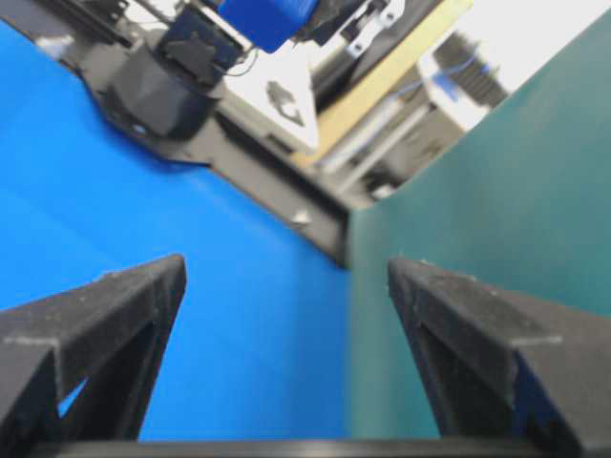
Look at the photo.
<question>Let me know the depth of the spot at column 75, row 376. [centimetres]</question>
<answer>10cm.</answer>
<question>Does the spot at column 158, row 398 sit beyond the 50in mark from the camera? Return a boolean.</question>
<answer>False</answer>
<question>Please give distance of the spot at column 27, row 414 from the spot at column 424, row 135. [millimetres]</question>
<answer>3134mm.</answer>
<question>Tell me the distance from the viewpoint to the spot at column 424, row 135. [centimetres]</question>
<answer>310cm.</answer>
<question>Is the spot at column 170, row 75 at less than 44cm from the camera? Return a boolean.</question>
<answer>False</answer>
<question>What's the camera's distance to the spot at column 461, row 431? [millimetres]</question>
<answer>121mm.</answer>
